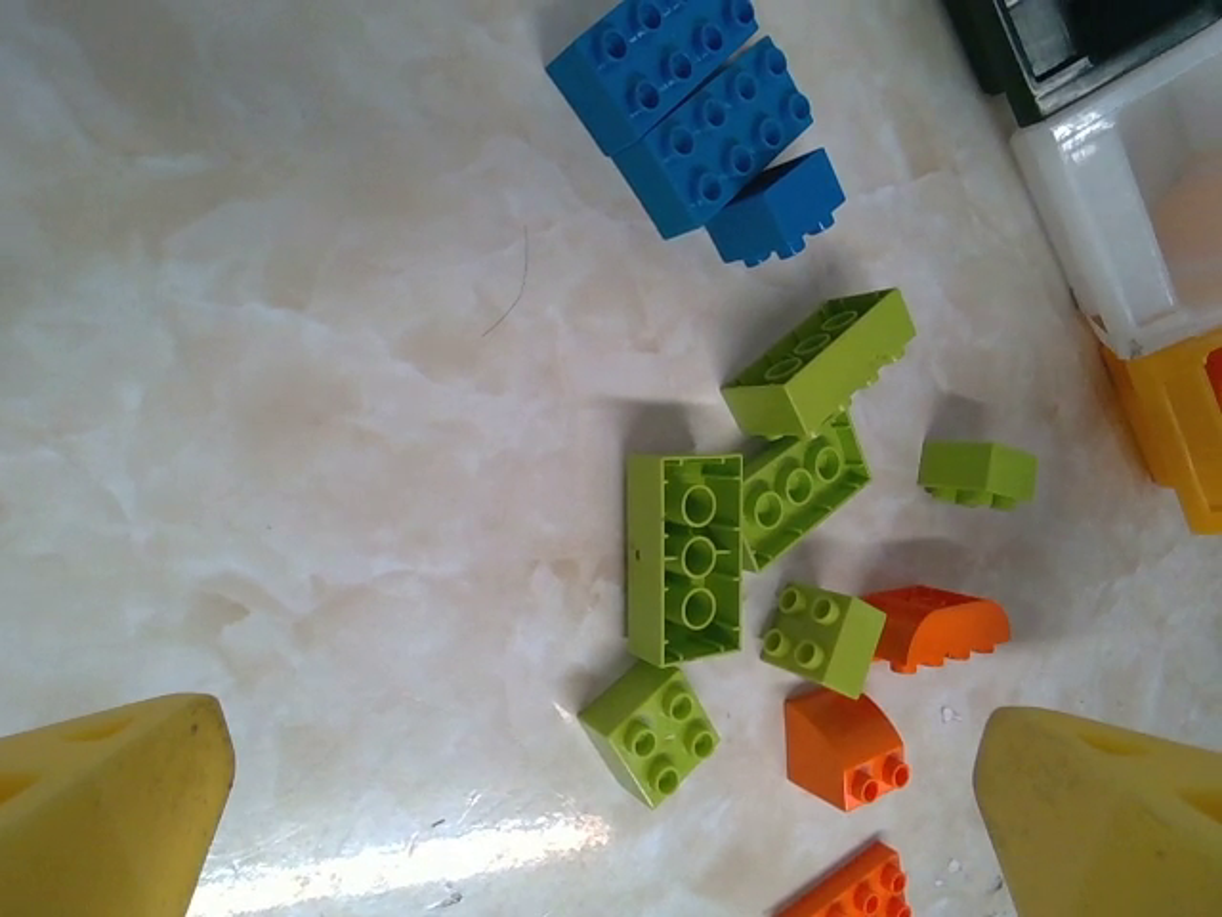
If the image is revealed gradually from the bottom up, which of the lime green bricks at (686, 558) or the blue bricks at (695, 98) appears first? Answer: the lime green bricks
If the photo were flipped upside down, which of the lime green bricks at (686, 558) or the blue bricks at (695, 98) would end up nearer the bottom edge? Answer: the blue bricks
